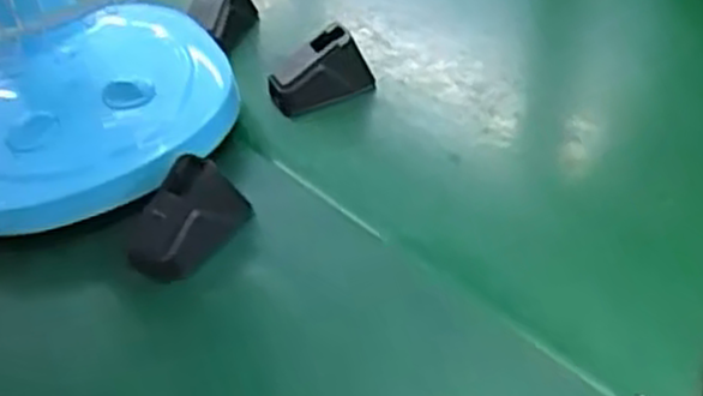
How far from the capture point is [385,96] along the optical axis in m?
0.660

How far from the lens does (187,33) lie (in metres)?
0.686

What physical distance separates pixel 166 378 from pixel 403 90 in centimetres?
26.6

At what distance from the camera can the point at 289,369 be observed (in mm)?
473

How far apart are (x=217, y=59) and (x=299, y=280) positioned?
0.206 meters

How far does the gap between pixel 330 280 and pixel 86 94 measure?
20.2cm

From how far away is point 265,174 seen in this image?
0.607 metres

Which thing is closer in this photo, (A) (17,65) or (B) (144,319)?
(B) (144,319)

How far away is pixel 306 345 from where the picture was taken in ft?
1.588

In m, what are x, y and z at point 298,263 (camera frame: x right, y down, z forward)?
(-0.029, 0.037, 0.543)

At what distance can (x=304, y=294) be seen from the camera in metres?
0.517

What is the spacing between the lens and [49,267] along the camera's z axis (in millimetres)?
575

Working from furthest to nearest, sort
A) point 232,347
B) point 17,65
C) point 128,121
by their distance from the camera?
point 17,65, point 128,121, point 232,347

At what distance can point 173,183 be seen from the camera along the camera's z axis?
555 mm

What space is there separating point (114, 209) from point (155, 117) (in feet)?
0.209

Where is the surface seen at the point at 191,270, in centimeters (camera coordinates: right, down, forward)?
(-8.7, 4.0, 53.9)

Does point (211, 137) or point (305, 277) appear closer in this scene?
point (305, 277)

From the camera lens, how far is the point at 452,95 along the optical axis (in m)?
0.664

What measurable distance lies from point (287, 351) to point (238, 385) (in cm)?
2.9

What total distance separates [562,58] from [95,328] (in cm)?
47.9

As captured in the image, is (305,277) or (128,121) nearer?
(305,277)

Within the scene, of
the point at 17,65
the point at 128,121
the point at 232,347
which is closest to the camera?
the point at 232,347

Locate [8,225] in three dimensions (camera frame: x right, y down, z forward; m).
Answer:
(-0.197, 0.015, 0.576)
